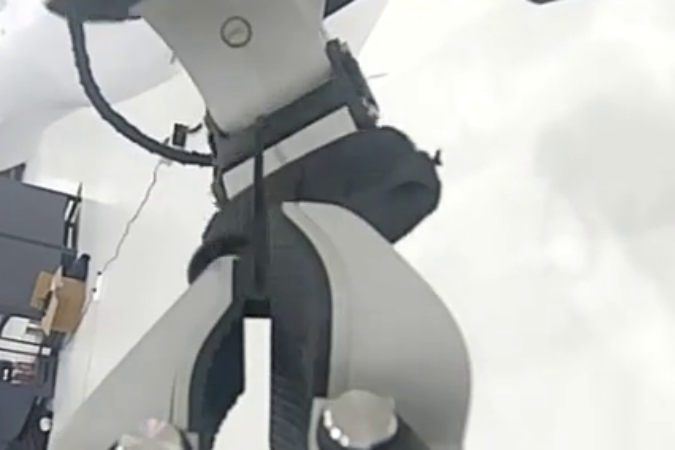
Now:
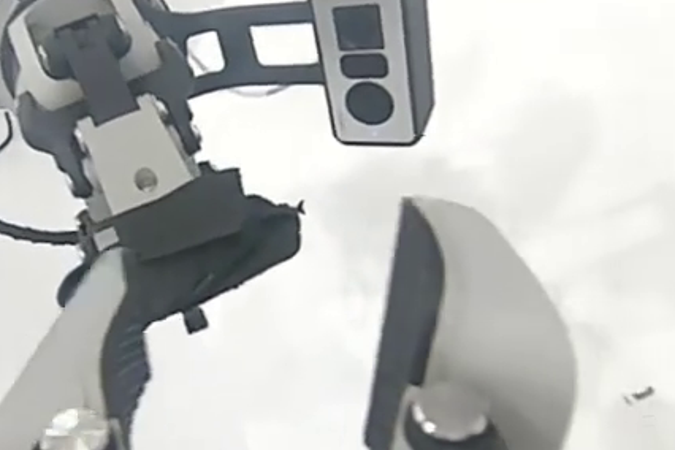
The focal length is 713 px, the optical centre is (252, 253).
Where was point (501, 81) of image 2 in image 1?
out of view
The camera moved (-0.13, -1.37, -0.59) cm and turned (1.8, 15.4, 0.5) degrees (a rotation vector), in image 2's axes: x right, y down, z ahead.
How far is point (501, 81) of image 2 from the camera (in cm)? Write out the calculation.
Match in image 1: out of view, so can't triangulate
Depth ≈ 37.4 cm
